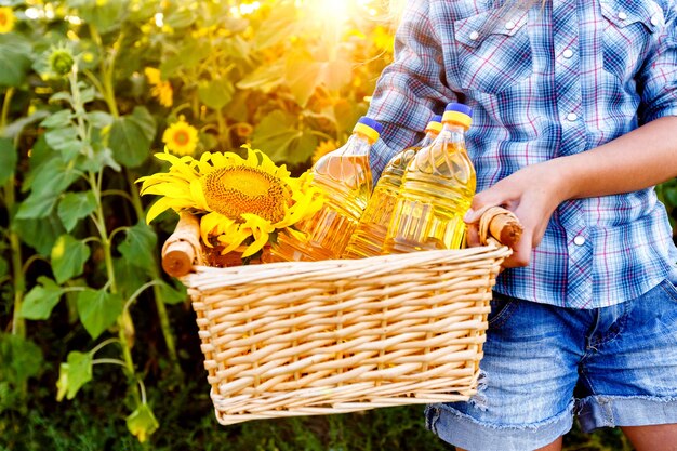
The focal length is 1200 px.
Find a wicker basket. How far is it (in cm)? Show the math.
Pixel: (339, 329)
Edge pixels: (199, 332), (485, 322)
Size in the image = √((485 - 199)² + (332 - 322)²) = 286 px
True size ≈ 31.7 cm
Depth = focal length × true size / size in the image = 1200 × 31.7 / 286 = 133.0 cm
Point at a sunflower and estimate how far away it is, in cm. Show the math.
Pixel: (233, 196)
Edge pixels: (137, 181), (319, 207)
Size in the image = √((319 - 137)² + (207 - 181)²) = 184 px
True size ≈ 21.9 cm
Depth = focal length × true size / size in the image = 1200 × 21.9 / 184 = 142.8 cm
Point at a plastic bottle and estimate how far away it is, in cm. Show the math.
Pixel: (436, 191)
Edge pixels: (412, 251), (465, 105)
Size in the image = √((465 - 412)² + (251 - 105)²) = 155 px
True size ≈ 18.5 cm
Depth = focal length × true size / size in the image = 1200 × 18.5 / 155 = 143.2 cm
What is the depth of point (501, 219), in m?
1.31
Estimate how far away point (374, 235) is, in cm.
145.7
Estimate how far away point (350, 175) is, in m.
1.53
